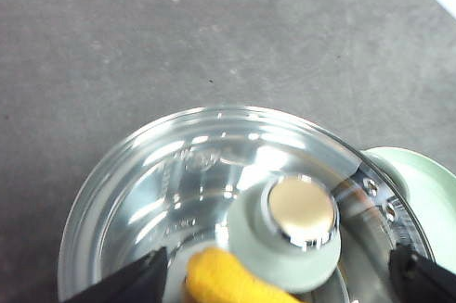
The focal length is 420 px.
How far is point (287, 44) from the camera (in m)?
0.651
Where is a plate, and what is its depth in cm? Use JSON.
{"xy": [450, 214], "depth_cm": 54.4}
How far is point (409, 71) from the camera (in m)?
0.718
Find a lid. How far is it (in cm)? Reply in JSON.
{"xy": [165, 189], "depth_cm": 31.8}
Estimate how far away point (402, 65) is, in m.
0.724
